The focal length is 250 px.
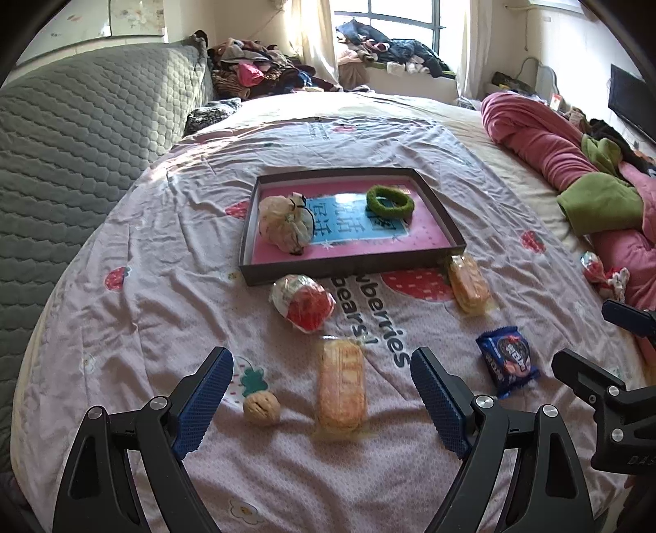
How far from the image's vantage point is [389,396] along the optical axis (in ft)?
0.704

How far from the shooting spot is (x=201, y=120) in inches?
36.08

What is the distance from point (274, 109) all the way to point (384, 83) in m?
1.847

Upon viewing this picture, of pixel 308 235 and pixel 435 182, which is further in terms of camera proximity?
pixel 435 182

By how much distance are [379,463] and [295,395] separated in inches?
3.94

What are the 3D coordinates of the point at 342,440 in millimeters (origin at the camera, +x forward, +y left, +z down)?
(191, -16, 141)

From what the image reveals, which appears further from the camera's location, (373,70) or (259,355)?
(373,70)

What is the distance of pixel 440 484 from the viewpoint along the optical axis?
0.148 meters

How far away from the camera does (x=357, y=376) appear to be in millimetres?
210

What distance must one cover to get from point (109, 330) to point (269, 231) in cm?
27.9

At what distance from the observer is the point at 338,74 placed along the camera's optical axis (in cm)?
185.4

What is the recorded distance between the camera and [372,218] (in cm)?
39.2

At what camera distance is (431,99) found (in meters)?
2.107

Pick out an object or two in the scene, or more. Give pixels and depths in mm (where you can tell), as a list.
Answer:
- pouch [285,224]: 338 mm
- tray [353,269]: 319 mm
- sheet [164,287]: 311 mm
- green ring [390,201]
- wafer [342,386]: 203 mm

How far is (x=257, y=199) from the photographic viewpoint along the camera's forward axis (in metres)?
0.427

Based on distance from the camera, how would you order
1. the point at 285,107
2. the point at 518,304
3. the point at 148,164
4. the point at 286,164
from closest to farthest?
the point at 518,304 → the point at 286,164 → the point at 148,164 → the point at 285,107

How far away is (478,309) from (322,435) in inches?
8.71

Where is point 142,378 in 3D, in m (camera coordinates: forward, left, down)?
(0.218, 0.207, 0.111)
